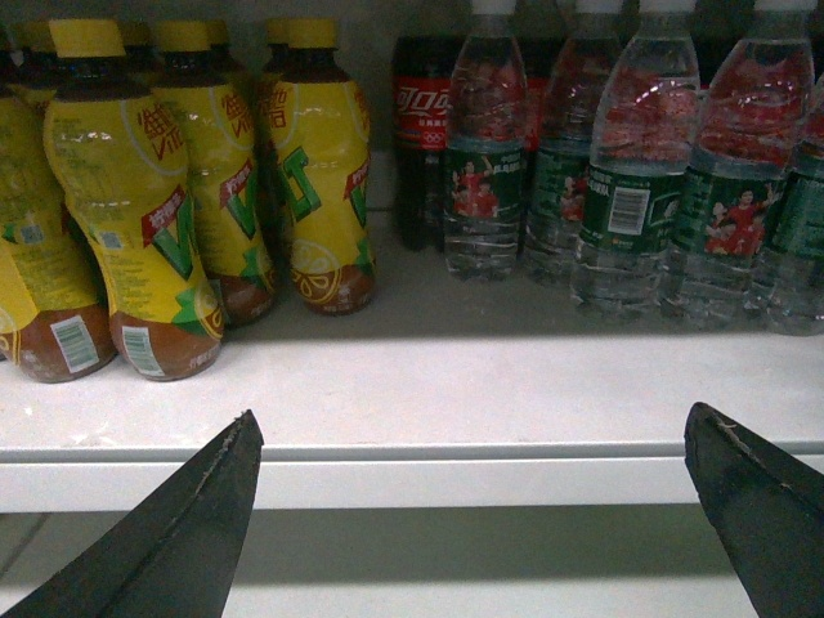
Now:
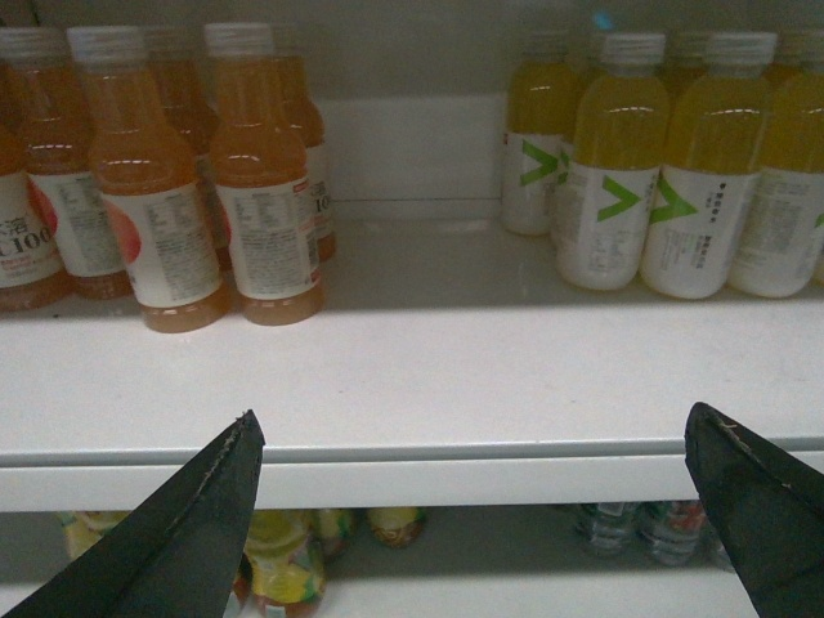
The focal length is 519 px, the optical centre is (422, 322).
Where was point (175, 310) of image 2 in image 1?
out of view
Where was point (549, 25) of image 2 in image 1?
out of view
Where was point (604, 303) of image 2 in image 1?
out of view
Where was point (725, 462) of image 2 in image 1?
on the gripper
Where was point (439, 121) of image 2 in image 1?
out of view
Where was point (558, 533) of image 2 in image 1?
[553, 304]
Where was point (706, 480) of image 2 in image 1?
on the gripper
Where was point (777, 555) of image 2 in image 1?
on the gripper
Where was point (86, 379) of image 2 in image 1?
out of view
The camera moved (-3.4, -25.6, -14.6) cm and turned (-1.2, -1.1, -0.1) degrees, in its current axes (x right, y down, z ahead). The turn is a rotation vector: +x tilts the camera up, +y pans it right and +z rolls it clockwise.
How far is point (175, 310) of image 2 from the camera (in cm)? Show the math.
Same point in image 1: out of view, so can't triangulate
Depth by eye ≈ 36.8 cm
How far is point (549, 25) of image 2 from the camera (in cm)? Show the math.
Same point in image 1: out of view, so can't triangulate
Depth by eye ≈ 47.0 cm
